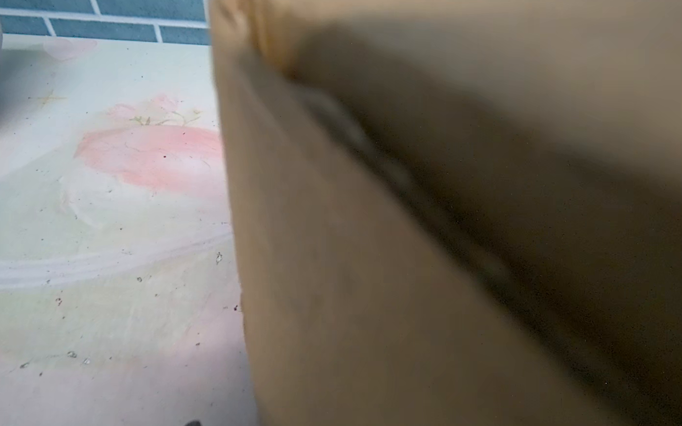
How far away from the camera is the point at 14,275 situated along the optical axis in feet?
0.57

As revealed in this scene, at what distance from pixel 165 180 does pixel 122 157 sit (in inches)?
1.83

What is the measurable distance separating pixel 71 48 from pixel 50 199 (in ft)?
0.74

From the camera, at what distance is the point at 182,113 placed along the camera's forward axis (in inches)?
11.56

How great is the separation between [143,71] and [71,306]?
0.850ft

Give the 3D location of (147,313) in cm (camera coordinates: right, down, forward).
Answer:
(-10.7, 5.1, 16.7)

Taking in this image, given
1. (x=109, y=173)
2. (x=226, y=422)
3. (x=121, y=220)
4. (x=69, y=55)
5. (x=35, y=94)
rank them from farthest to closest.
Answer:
(x=69, y=55) → (x=35, y=94) → (x=109, y=173) → (x=121, y=220) → (x=226, y=422)

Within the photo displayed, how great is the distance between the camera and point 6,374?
0.14 meters

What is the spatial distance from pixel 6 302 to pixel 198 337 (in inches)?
4.34

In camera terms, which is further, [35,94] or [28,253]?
[35,94]

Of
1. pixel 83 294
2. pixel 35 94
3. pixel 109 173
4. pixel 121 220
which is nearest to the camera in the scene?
pixel 83 294

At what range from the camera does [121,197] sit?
0.725ft

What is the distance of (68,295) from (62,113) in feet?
0.61

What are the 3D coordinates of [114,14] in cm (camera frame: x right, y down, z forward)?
(-27.0, -22.0, 38.2)

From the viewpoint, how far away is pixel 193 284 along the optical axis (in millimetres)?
183

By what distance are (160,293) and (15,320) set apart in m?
0.07

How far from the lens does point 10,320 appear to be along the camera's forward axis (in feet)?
0.51

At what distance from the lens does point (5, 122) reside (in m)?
0.26

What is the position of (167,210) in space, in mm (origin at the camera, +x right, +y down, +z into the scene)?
(-121, -1, 218)

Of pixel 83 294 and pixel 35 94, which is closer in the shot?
pixel 83 294

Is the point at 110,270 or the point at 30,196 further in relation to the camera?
the point at 30,196

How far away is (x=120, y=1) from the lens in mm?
374

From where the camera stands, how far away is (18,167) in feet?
0.74
